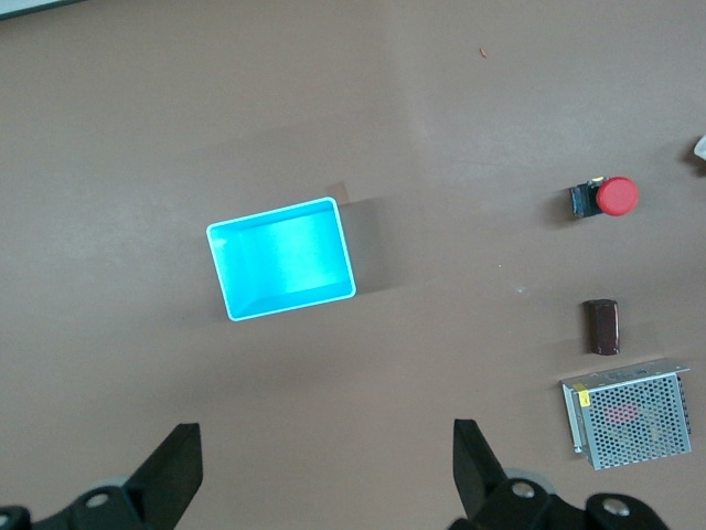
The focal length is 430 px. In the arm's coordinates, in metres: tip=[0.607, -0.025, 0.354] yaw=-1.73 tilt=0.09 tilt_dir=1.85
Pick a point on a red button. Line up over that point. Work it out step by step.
Red button: at (619, 193)
Spot straight below the gripper: (373, 282)
Gap right in the image: about 0.248 m
Gap up in the image: about 0.097 m
Image right, in the arm's axes = (cos(yaw), sin(yaw)) = (cos(-1.73), sin(-1.73)) = (-0.159, -0.987)
Image up, in the arm's axes = (-sin(yaw), cos(yaw)) = (0.987, -0.159)
Move = gap right * image right + gap up * image up = 0.248 * (-0.159, -0.987) + 0.097 * (0.987, -0.159) = (0.056, -0.260) m
Target = tip + move = (0.607, -0.025) + (0.056, -0.260) = (0.663, -0.285) m
Distance to move = sqrt(0.056^2 + (-0.260)^2) = 0.266 m
Lined up to begin with (within 0.02 m)? 0.266 >= 0.02, so no
